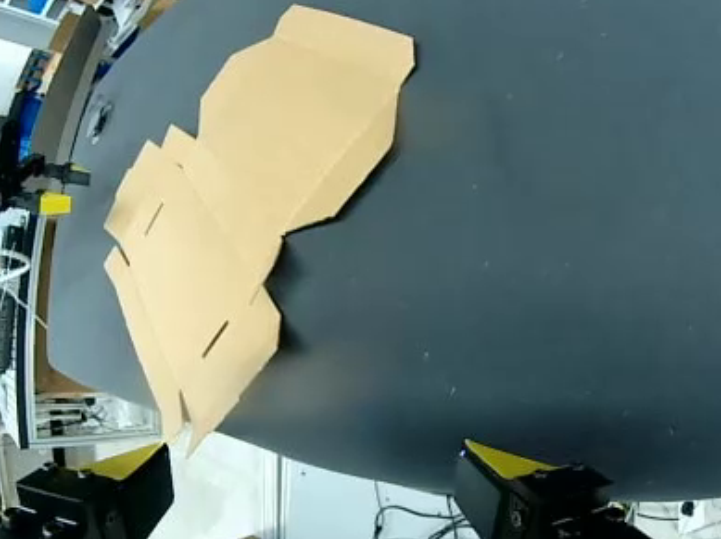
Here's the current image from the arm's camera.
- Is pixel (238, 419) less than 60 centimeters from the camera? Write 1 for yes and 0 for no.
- 1
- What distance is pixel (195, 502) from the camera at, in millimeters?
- Depth: 1353 millimeters.
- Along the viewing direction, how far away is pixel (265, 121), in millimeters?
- Around 324 millimeters.
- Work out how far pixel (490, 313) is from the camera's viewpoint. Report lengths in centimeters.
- Its depth is about 20.1 centimeters.
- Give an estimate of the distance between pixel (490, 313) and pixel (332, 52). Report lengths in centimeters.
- About 24.6 centimeters apart.
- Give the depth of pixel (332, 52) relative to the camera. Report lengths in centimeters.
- Roughly 29.7 centimeters from the viewpoint.
